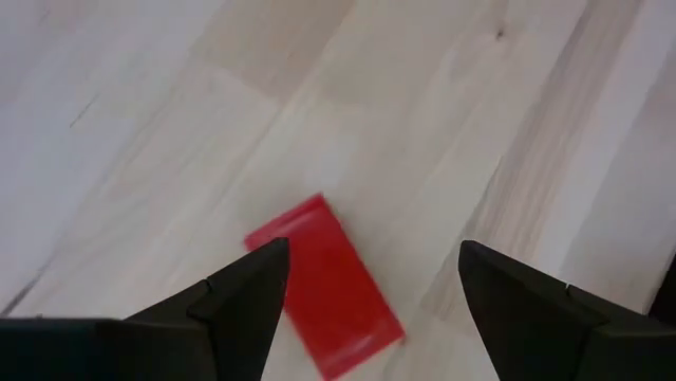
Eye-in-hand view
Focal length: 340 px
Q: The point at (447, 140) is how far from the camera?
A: 15.3 centimeters.
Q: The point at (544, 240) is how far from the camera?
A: 15.2 centimeters.
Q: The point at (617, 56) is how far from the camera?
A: 16.7 centimeters.
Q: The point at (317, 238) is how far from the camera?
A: 12.9 centimeters.
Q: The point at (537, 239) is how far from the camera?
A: 15.2 centimeters.
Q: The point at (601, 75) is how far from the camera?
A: 16.5 centimeters.
